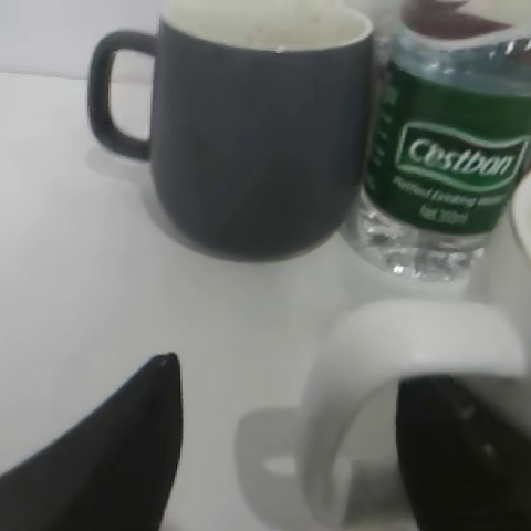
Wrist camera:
up/down move to align with the dark grey mug at [253, 121] (tool frame):
up by 0.047 metres
the dark grey mug at [253, 121] z-depth:
0.181 metres
the dark grey mug at [253, 121] lateral side:
left
